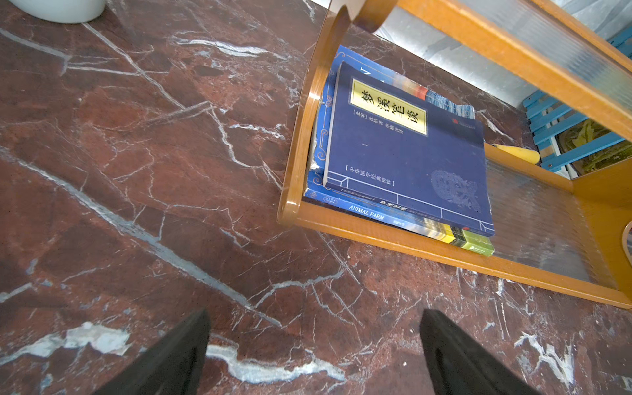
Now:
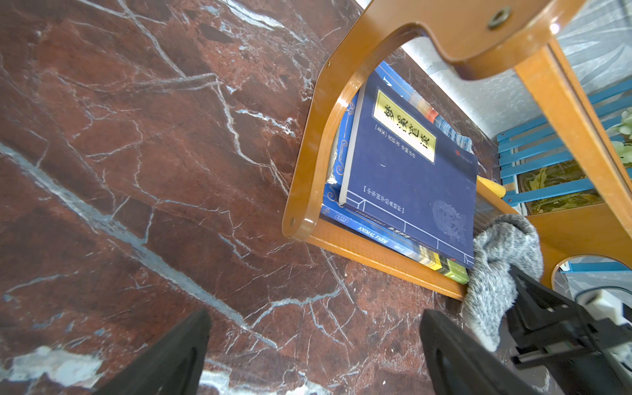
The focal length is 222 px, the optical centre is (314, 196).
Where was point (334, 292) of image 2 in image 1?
[338, 274]
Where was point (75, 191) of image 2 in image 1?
[107, 205]
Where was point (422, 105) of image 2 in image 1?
[408, 84]
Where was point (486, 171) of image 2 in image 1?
[513, 140]
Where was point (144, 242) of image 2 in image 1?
[158, 239]
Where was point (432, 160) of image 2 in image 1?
[423, 132]
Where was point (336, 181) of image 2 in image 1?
[318, 166]
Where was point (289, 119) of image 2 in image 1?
[278, 125]
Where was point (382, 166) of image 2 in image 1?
[365, 145]
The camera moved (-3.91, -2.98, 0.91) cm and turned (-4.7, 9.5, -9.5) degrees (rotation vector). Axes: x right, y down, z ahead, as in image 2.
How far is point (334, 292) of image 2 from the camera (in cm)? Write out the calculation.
In image 1: (338, 274)
Lens distortion: small
With the camera's turn undone = (338, 274) rotated by (4.7, -9.5, 9.5) degrees = (290, 254)
Shift in x = 290 − 334 = -44 px
Pixels from centre = 290 − 314 = -24 px
Depth = (focal length × move right − pixels from centre × move ahead) ÷ shift = (222 × (-3.91) − (-24) × 0.91) ÷ (-44) = (-868.02 − (-21.84)) ÷ (-44) = -846.18 ÷ (-44) = 19.2 cm
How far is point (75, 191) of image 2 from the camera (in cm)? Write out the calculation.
In image 1: (107, 205)
Lens distortion: small
With the camera's turn undone = (107, 205) rotated by (4.7, -9.5, 9.5) degrees = (26, 142)
Shift in x = 26 − 75 = -49 px
Pixels from centre = 26 − 314 = -288 px
Depth = (focal length × move right − pixels from centre × move ahead) ÷ shift = (222 × (-3.91) − (-288) × 0.91) ÷ (-49) = (-868.02 − (-262.08)) ÷ (-49) = -605.94 ÷ (-49) = 12.4 cm
